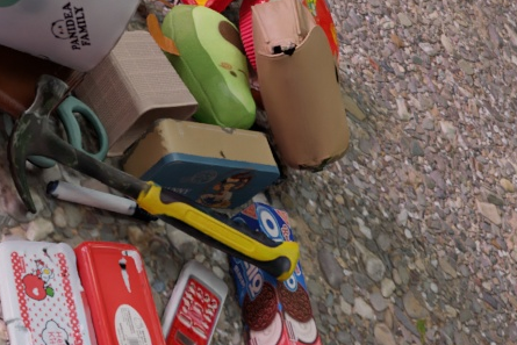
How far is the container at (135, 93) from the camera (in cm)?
115.9
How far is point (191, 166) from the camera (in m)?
1.13
